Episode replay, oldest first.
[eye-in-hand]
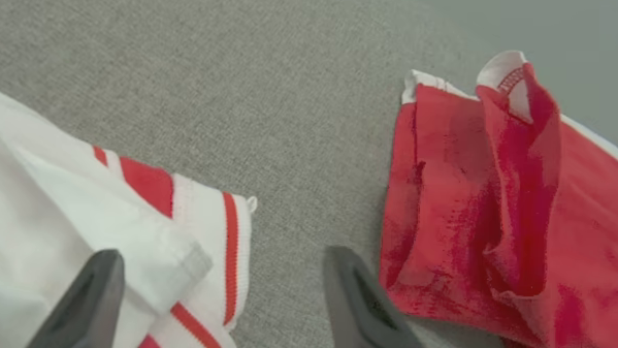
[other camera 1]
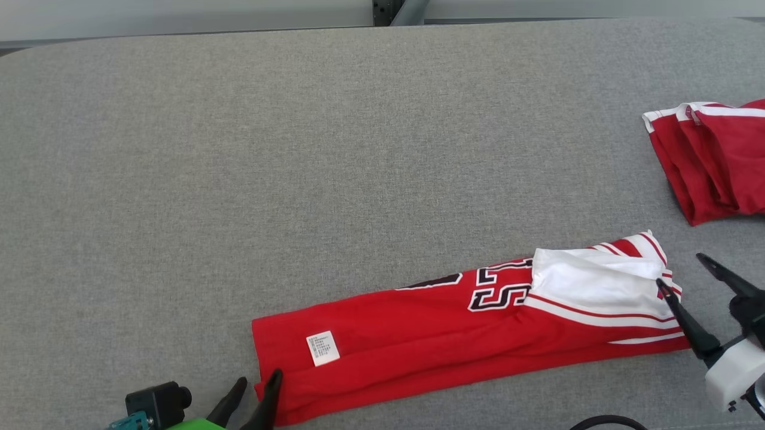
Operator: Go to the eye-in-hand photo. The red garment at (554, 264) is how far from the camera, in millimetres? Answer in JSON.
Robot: {"value_mm": 189}
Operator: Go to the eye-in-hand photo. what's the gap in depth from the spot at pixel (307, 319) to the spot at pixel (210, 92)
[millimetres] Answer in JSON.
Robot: {"value_mm": 35}
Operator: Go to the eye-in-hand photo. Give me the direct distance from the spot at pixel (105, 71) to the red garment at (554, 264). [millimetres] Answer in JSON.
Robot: {"value_mm": 177}
